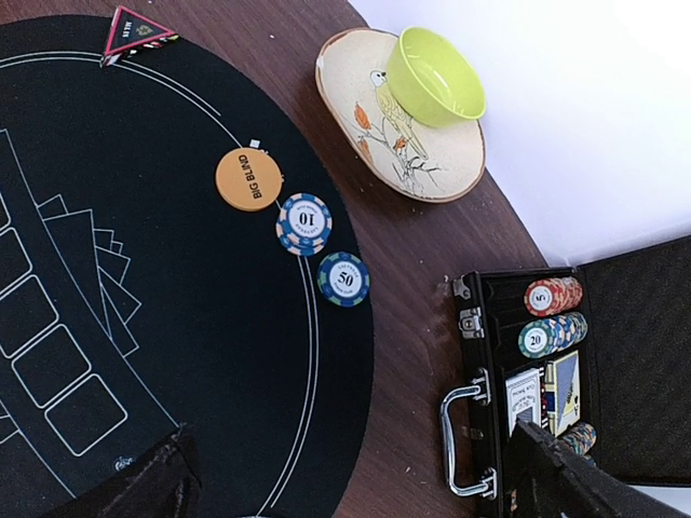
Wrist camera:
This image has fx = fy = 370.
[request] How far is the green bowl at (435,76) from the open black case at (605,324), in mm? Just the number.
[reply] 357
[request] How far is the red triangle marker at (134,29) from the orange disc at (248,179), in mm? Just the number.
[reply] 163
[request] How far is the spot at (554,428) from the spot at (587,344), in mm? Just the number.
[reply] 114
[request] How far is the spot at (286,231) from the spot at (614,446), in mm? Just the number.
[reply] 472
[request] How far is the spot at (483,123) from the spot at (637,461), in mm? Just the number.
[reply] 467
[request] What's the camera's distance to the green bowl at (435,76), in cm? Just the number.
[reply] 35.4
